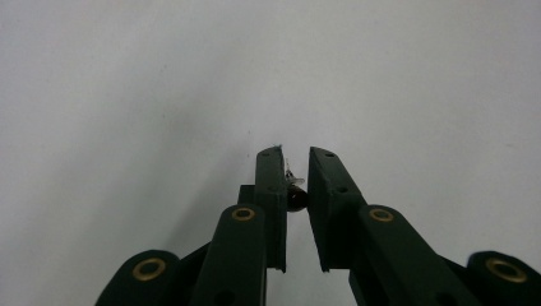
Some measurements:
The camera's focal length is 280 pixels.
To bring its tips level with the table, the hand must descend 0.036 m.
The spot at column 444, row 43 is 0.000 m above the table.
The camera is 0.147 m above the table.
